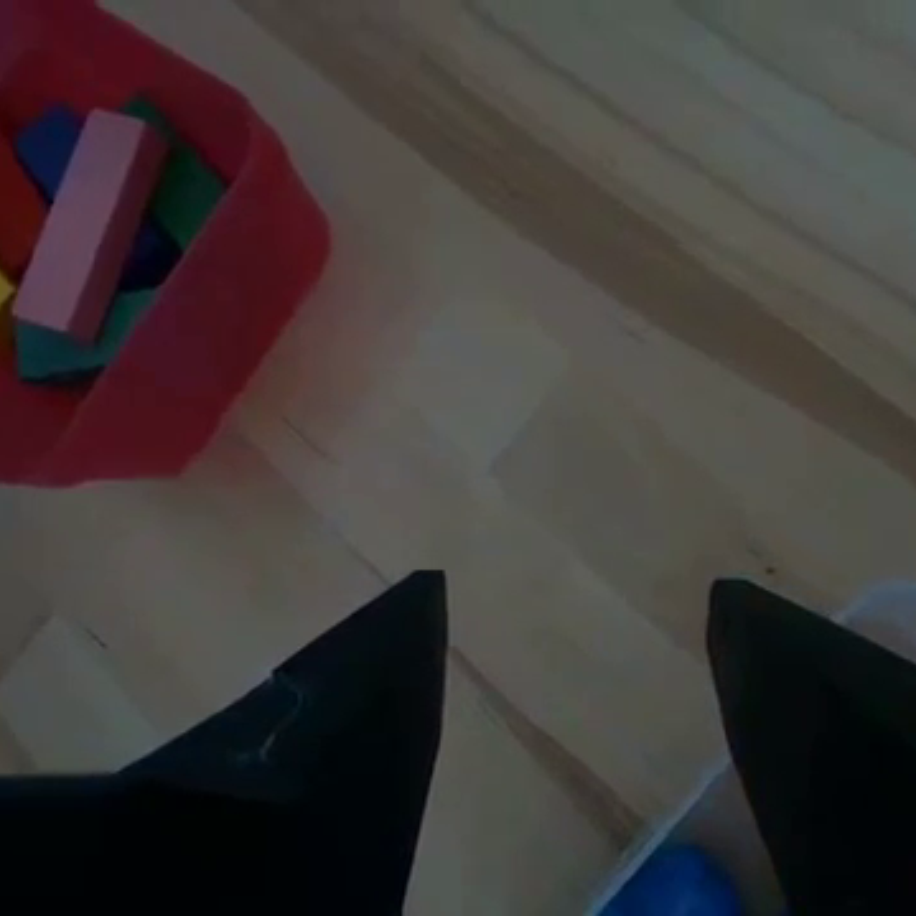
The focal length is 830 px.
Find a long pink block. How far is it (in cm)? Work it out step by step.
Position in the image: (69, 283)
Endpoints: (52, 327), (134, 121)
Size in pixels = sqrt((134 - 52)^2 + (327 - 121)^2) = 222 px
True size: about 7.3 cm
Distance from the camera = focal length * true size / size in pixels = 830 * 7.3 / 222 = 27.3 cm
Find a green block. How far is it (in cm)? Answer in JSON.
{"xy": [187, 192], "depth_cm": 28.0}
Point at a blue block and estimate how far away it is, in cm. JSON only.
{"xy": [47, 141], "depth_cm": 29.5}
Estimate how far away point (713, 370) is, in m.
0.248
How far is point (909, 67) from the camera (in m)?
0.247
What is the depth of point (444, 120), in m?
0.280
